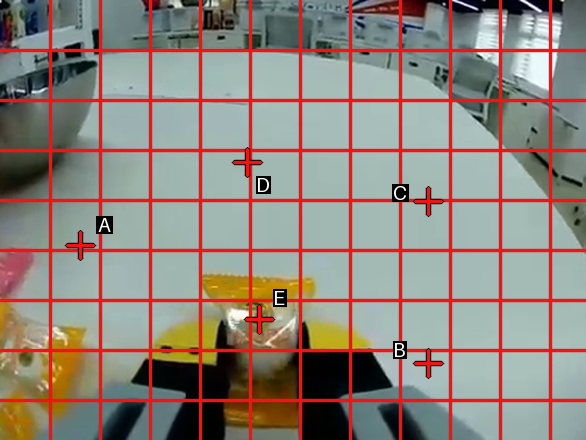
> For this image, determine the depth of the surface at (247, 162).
24.3 centimeters.
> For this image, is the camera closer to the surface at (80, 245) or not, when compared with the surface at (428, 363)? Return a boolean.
False
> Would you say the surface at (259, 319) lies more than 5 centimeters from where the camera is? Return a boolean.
True
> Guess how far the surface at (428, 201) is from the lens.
22.7 centimeters.
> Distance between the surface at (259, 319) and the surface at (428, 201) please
18.8 centimeters.
